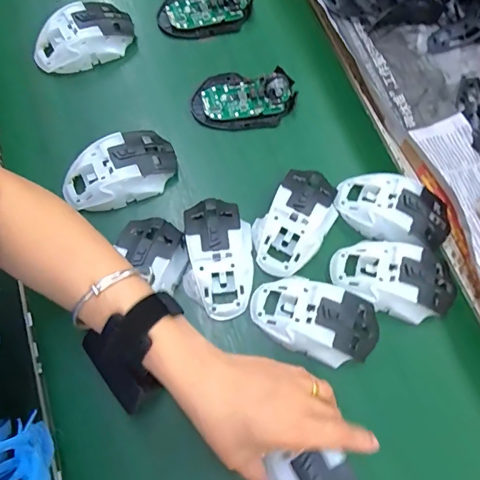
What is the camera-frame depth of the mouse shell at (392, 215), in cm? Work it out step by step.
Edge pixels: (334, 201), (449, 221)
True span across the view ≈ 11.8 cm
Span in pixels = √((449 - 334)² + (221 - 201)²) = 117 px
Focal length ≈ 430 px
Depth = focal length · true span / span in pixels = 430 · 11.8 / 117 = 43.4 cm
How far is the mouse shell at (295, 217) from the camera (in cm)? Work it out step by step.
Edge pixels: (325, 178), (263, 270)
True span across the view ≈ 10.9 cm
Span in pixels = √((325 - 263)² + (270 - 178)²) = 111 px
Depth = focal length · true span / span in pixels = 430 · 10.9 / 111 = 42.2 cm
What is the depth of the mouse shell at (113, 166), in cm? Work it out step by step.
Edge pixels: (62, 190), (174, 151)
True span across the view ≈ 12.1 cm
Span in pixels = √((174 - 62)² + (190 - 151)²) = 119 px
Depth = focal length · true span / span in pixels = 430 · 12.1 / 119 = 43.7 cm
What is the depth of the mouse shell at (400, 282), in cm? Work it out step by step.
Edge pixels: (332, 255), (454, 300)
True span across the view ≈ 12.2 cm
Span in pixels = √((454 - 332)² + (300 - 255)²) = 130 px
Depth = focal length · true span / span in pixels = 430 · 12.2 / 130 = 40.4 cm
